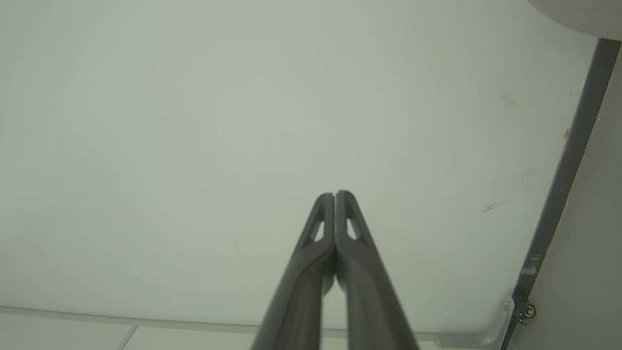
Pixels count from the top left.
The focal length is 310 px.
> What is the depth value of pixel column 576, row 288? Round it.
0.70 m
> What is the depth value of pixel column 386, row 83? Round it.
0.69 m
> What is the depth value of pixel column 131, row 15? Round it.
0.67 m
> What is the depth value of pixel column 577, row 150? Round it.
0.70 m
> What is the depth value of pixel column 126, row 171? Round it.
0.84 m
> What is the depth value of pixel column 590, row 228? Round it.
0.67 m
